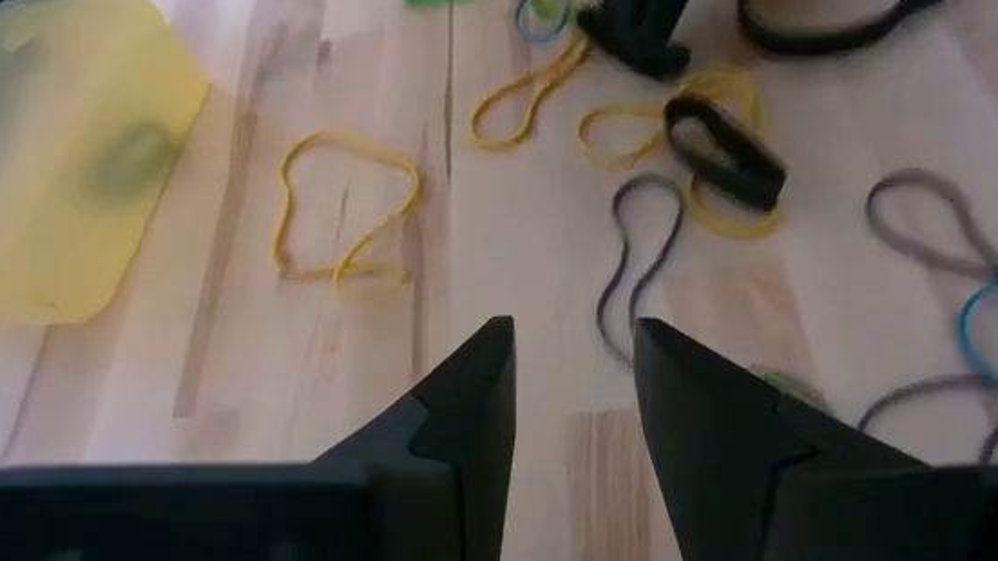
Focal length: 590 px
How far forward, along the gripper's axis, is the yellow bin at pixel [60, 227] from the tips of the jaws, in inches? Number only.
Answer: 6.4
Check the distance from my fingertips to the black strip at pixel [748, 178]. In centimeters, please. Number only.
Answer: 13.5
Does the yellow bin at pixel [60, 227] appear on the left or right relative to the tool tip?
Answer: left
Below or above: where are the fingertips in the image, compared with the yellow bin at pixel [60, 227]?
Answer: below
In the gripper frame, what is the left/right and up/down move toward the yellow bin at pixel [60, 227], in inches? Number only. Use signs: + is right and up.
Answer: [-9.0, -1.3]
